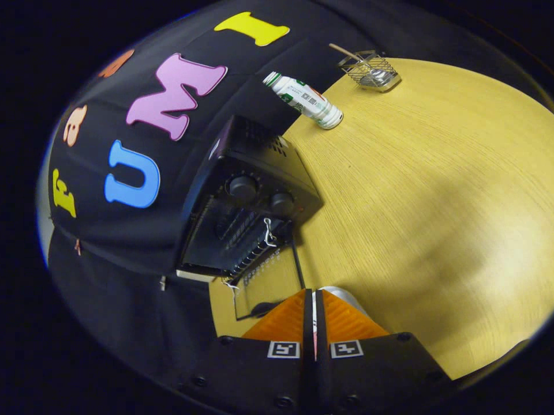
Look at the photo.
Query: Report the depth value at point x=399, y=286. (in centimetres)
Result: Maybe 15.5 centimetres.
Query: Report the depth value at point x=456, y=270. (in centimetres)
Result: Maybe 10.8 centimetres.
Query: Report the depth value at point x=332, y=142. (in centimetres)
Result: Maybe 36.1 centimetres.
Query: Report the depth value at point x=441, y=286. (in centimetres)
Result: Maybe 11.5 centimetres.
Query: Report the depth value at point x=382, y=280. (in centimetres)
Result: Maybe 17.5 centimetres.
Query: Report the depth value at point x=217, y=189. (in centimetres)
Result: Maybe 23.8 centimetres.
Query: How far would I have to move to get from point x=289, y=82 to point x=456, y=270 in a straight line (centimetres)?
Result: The distance is about 42.3 centimetres.
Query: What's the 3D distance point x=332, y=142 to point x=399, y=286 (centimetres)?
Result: 32.9 centimetres
